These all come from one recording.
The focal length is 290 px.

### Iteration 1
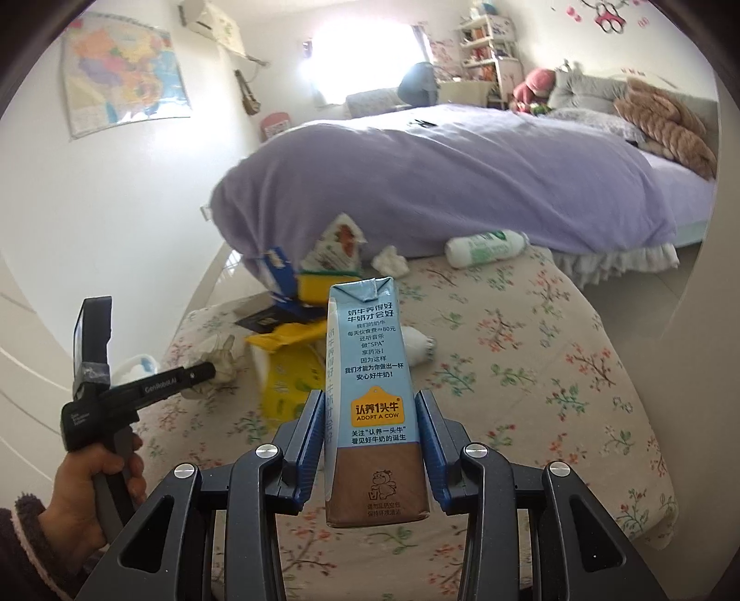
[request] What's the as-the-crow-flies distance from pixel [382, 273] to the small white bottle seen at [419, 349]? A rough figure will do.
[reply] 15 cm.
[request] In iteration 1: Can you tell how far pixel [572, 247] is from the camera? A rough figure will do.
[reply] 39 cm.
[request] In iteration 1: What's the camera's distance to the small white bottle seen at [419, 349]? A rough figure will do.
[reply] 25 cm.

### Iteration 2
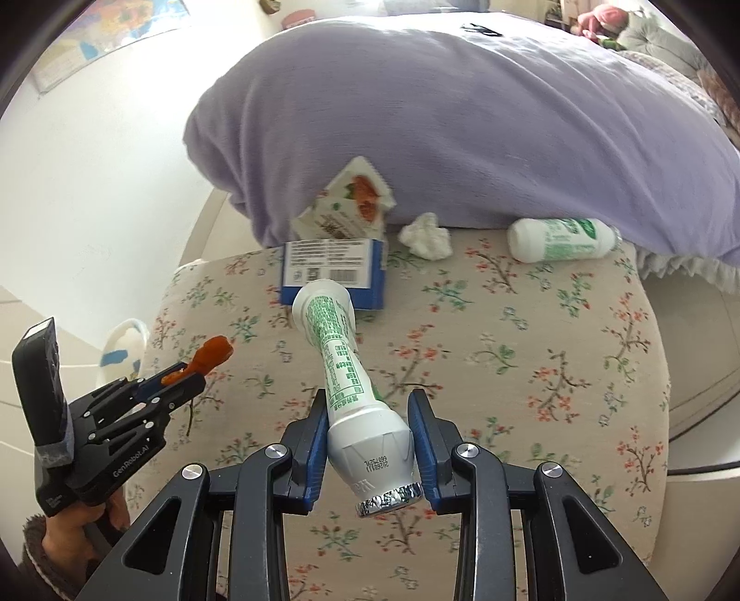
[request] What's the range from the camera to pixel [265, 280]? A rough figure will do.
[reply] 29 cm.
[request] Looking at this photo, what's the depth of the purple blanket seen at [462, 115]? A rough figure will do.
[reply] 18 cm.
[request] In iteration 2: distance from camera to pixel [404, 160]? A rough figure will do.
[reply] 20 cm.
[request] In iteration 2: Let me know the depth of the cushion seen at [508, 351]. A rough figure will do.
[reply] 20 cm.
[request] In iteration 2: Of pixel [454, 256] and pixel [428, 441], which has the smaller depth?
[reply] Pixel [428, 441].
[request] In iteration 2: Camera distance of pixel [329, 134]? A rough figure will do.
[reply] 20 cm.
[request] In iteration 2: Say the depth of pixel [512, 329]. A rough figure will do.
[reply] 21 cm.
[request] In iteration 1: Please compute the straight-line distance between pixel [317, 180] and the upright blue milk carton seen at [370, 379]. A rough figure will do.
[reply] 33 cm.
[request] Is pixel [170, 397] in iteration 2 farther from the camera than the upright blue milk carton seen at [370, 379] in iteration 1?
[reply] Yep.
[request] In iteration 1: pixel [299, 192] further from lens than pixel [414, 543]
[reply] Yep.
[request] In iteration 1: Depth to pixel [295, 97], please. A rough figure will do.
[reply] 223 cm.
